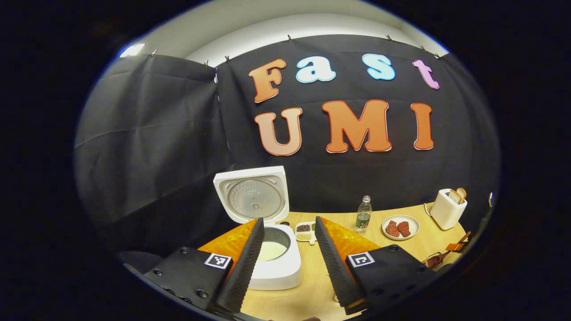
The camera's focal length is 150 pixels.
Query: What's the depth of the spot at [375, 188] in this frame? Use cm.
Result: 66
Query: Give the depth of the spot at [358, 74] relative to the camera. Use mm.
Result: 561
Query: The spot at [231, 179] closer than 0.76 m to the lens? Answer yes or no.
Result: Yes
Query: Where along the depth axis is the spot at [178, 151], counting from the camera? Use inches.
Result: 25
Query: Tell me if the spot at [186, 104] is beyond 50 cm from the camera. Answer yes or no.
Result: Yes
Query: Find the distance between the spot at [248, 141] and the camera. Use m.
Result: 1.03
